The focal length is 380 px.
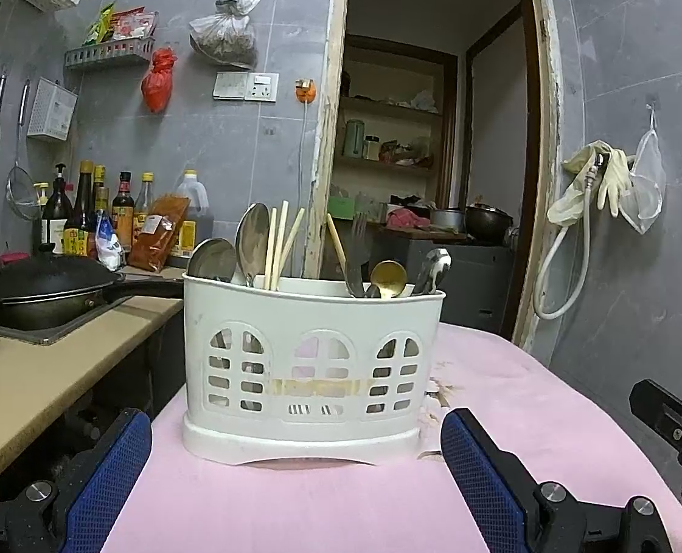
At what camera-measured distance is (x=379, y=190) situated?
2318 mm

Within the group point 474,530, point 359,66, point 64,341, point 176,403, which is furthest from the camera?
point 359,66

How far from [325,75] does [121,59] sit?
57.3cm

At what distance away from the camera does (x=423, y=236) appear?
1.426 meters

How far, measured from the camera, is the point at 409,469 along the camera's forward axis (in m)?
0.250

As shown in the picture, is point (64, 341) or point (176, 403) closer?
point (176, 403)

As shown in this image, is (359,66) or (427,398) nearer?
(427,398)

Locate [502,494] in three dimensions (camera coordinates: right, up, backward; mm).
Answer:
(39, -49, -70)

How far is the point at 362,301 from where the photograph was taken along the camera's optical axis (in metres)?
0.228

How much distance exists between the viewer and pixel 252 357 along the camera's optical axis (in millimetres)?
224

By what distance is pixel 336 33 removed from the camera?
0.907 m

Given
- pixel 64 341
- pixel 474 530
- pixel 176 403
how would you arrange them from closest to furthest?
1. pixel 474 530
2. pixel 176 403
3. pixel 64 341

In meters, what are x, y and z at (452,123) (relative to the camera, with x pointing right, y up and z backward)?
(0.719, 0.964, -2.137)

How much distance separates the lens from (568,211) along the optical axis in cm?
93.0

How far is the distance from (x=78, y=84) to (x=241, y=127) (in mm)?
560

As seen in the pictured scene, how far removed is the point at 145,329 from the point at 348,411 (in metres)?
0.349

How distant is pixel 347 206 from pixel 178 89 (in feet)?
4.403

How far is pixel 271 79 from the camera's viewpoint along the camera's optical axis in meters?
0.905

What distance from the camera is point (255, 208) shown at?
28.0 centimetres

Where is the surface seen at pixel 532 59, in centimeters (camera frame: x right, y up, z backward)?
(70.3, 78.0, -104.1)

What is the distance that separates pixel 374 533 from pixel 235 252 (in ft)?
0.695

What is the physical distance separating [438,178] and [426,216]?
30.5 centimetres

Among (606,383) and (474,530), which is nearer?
(474,530)
